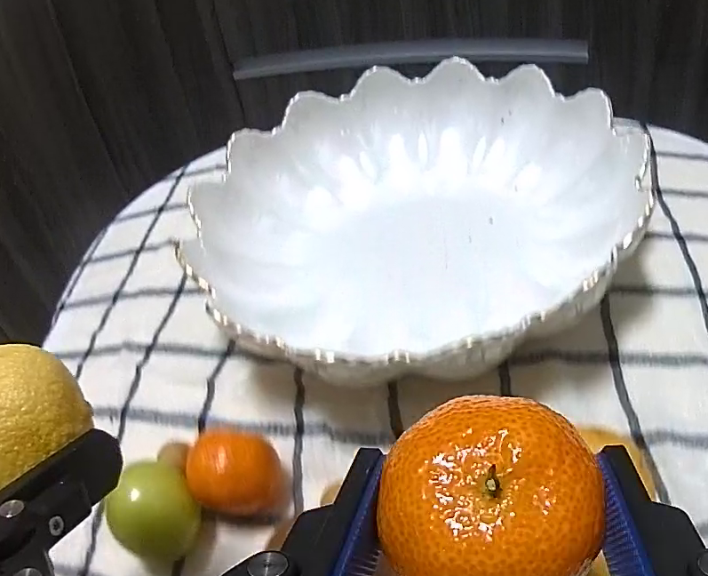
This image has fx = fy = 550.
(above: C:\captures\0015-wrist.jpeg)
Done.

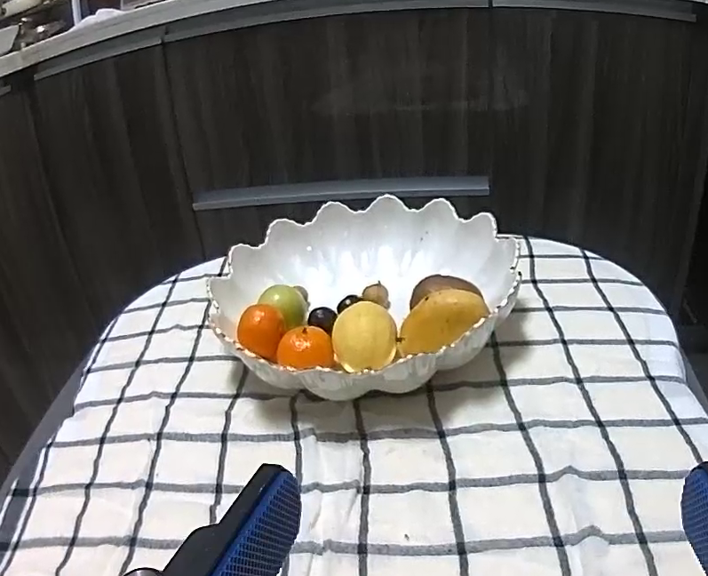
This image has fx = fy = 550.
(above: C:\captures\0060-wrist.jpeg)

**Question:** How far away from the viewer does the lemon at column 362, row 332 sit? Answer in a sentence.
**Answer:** In this image, the depth of the lemon at column 362, row 332 is roughly 43.0 centimeters.

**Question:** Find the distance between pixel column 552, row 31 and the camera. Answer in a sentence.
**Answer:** In this image, the depth of pixel column 552, row 31 is roughly 79.9 centimeters.

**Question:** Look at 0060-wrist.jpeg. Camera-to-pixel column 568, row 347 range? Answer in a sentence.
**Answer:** From the lens, pixel column 568, row 347 is about 45.6 centimeters away.

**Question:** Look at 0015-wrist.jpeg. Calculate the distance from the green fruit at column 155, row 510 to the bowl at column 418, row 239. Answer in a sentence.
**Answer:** The 3D distance between the green fruit at column 155, row 510 and the bowl at column 418, row 239 comes to 23.2 centimeters.

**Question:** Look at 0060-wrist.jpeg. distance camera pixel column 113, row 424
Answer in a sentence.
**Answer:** Looking through the camera, pixel column 113, row 424 is about 45.1 centimeters away.

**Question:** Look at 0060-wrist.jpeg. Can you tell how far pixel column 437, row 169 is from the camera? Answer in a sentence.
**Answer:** The distance from the camera to pixel column 437, row 169 is 97.0 centimeters.

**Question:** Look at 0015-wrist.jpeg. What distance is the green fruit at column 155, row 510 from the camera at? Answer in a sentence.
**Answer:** The camera is separated from the green fruit at column 155, row 510 by 22.4 centimeters.

